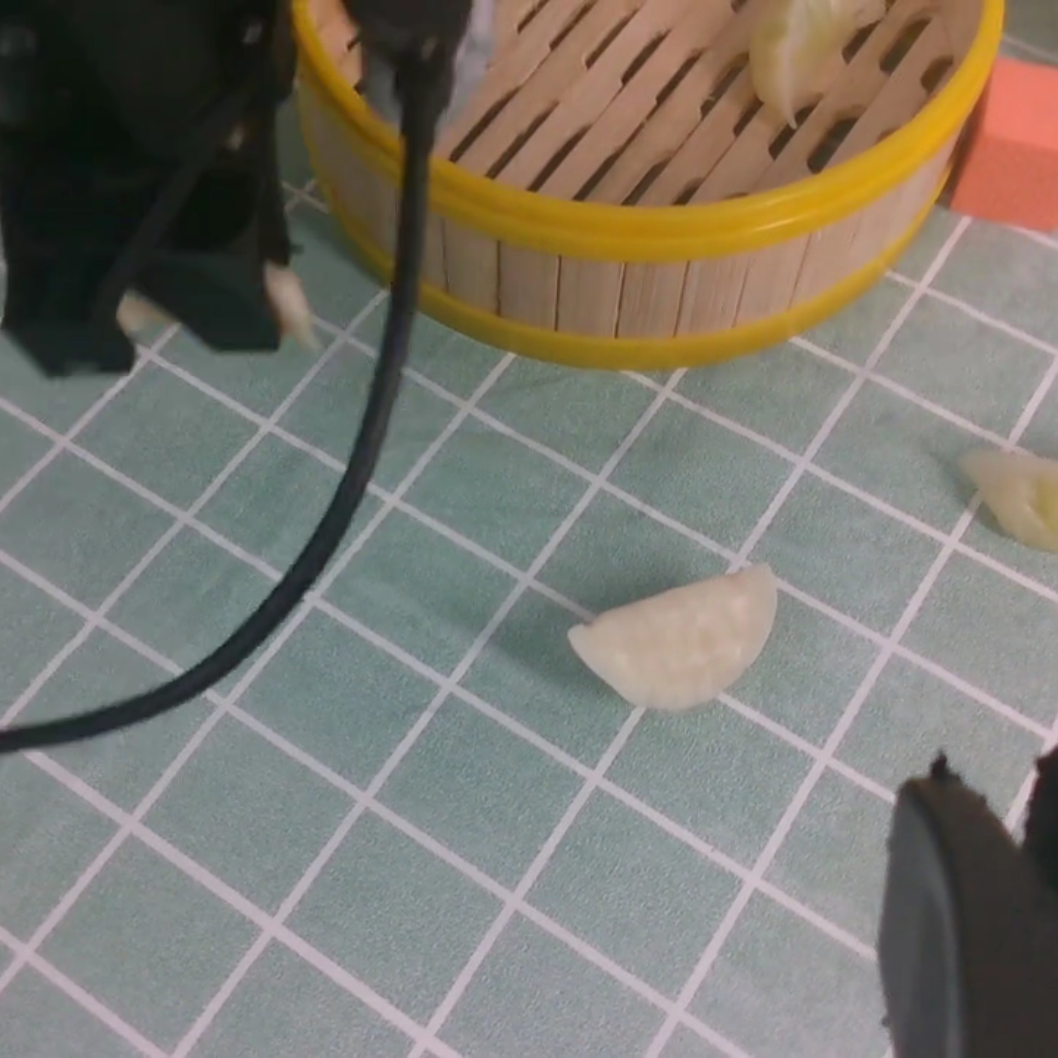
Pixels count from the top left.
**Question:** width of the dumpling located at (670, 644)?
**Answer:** 31mm.

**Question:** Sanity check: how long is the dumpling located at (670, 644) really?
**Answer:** 52mm.

